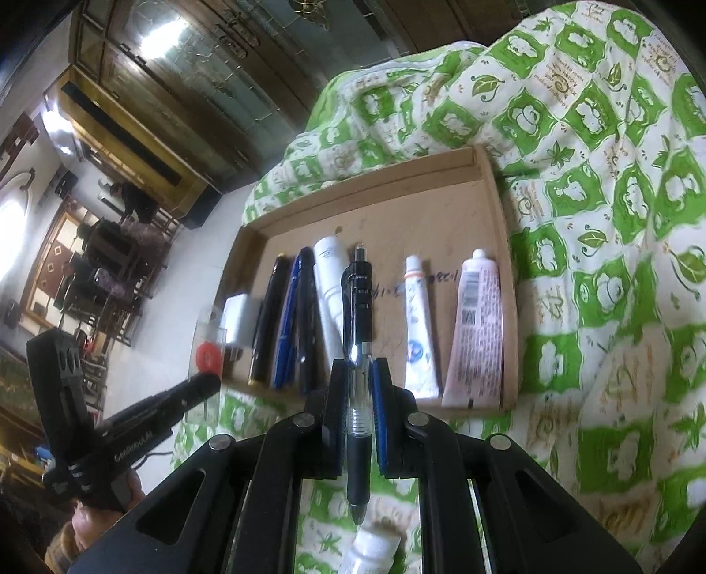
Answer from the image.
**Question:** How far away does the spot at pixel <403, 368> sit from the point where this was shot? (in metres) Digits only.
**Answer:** 0.186

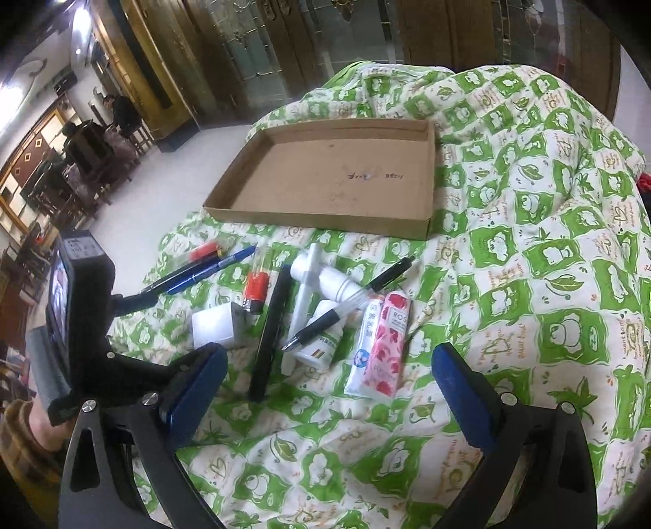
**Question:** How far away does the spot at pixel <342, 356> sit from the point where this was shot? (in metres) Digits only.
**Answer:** 0.213

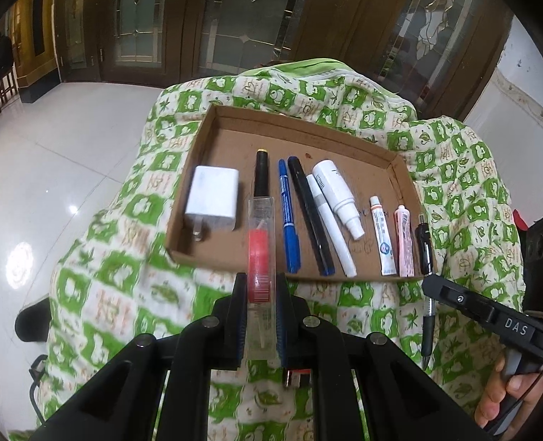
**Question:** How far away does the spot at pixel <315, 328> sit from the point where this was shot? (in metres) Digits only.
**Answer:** 0.074

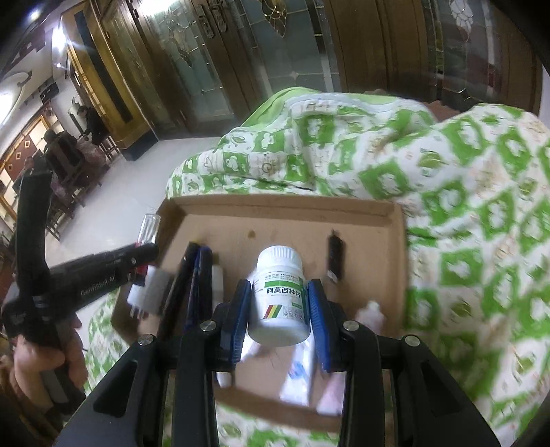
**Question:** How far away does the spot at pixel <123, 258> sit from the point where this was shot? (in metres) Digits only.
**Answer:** 0.149

